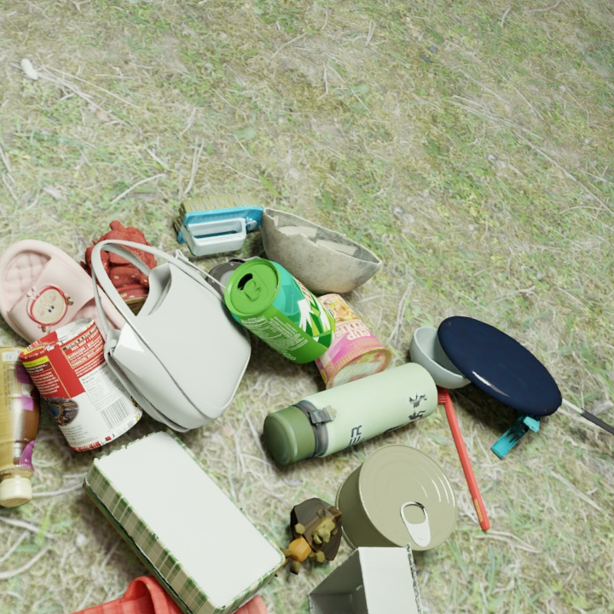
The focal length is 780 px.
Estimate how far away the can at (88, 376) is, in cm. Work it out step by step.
Opposite edges: (53, 331), (111, 441)
Real span across the view: about 13.3 cm
Span in pixels = sqrt((111 - 53)^2 + (441 - 331)^2) = 124 px
Depth = focal length * real span / span in pixels = 780 * 13.3 / 124 = 83.7 cm
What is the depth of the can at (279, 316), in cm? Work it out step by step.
Opposite edges: (233, 271), (325, 351)
Real span across the view: about 14.8 cm
Span in pixels = sqrt((325 - 233)^2 + (351 - 271)^2) = 122 px
Depth = focal length * real span / span in pixels = 780 * 14.8 / 122 = 94.6 cm
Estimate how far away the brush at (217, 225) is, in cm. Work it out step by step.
Opposite edges: (173, 226), (262, 213)
Real span across the view: about 12.6 cm
Span in pixels = sqrt((262 - 173)^2 + (226 - 213)^2) = 90 px
Depth = focal length * real span / span in pixels = 780 * 12.6 / 90 = 109.2 cm
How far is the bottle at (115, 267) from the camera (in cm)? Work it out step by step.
Opposite edges: (86, 248), (145, 300)
Real span across the view: about 9.6 cm
Span in pixels = sqrt((145 - 86)^2 + (300 - 248)^2) = 79 px
Depth = focal length * real span / span in pixels = 780 * 9.6 / 79 = 94.8 cm
